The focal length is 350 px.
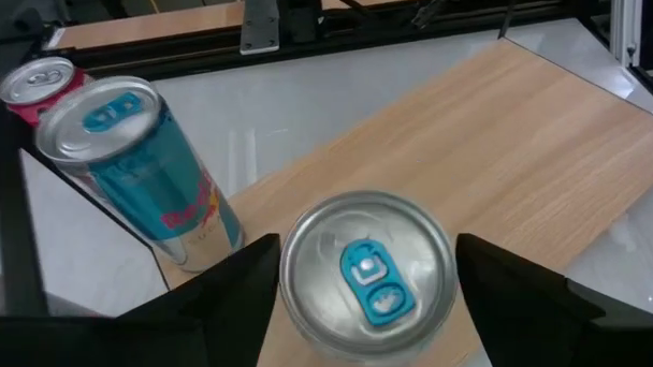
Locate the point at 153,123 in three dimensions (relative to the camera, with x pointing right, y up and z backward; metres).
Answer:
(-0.073, 0.025, -0.147)

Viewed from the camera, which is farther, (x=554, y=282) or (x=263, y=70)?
(x=263, y=70)

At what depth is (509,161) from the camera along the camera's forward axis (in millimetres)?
278

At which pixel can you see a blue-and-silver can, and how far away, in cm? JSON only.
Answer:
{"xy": [139, 163], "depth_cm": 14.9}

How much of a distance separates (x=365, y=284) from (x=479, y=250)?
33 millimetres

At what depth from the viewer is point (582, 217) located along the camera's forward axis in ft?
0.79

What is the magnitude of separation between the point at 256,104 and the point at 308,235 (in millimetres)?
341

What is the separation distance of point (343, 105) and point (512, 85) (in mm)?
177

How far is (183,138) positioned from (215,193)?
46 millimetres

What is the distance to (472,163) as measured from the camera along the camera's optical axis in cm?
28.1

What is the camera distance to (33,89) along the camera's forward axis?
0.27 metres

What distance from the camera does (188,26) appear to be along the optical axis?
1.708ft

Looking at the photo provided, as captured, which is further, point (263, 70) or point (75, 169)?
point (263, 70)

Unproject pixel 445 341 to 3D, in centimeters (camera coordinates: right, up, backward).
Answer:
(7.1, -9.5, -20.5)

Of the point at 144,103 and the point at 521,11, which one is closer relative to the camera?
the point at 144,103

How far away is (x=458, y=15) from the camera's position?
46.3 centimetres

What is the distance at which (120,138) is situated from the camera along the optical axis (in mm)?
144

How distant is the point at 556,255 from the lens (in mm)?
227
